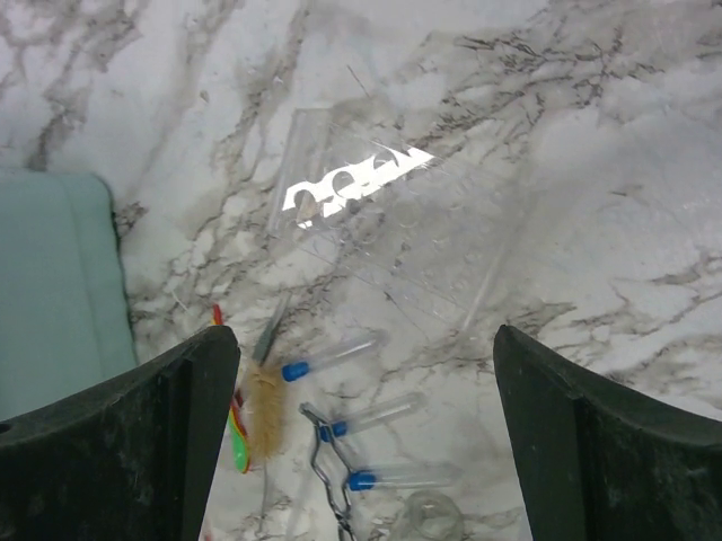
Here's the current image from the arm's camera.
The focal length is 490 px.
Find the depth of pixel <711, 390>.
Pixel <711, 390> lies at roughly 24.8 centimeters from the camera.

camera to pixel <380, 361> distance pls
The picture puts pixel <380, 361> at a depth of 33.0 centimeters.

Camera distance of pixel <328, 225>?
Pixel <328, 225> sits 31.4 centimeters from the camera.

